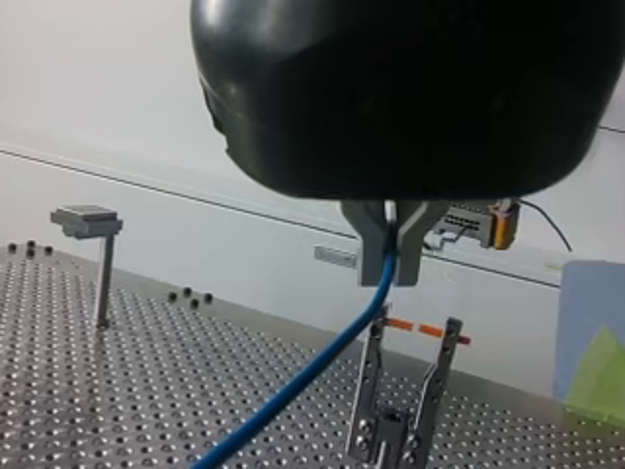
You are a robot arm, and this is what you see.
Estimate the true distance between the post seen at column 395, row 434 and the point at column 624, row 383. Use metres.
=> Approximately 0.450 meters.
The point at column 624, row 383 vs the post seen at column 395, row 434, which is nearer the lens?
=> The post seen at column 395, row 434.
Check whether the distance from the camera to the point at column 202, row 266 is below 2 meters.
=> Yes.
